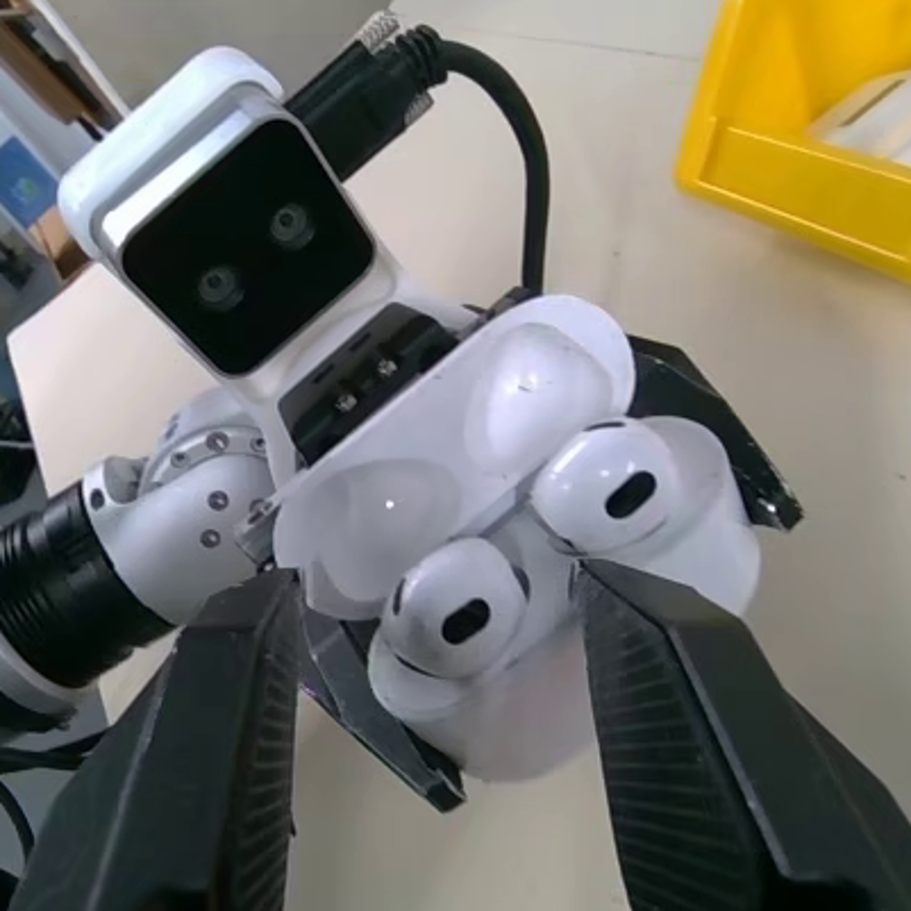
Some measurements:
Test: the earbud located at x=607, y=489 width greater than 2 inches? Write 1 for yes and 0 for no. 0
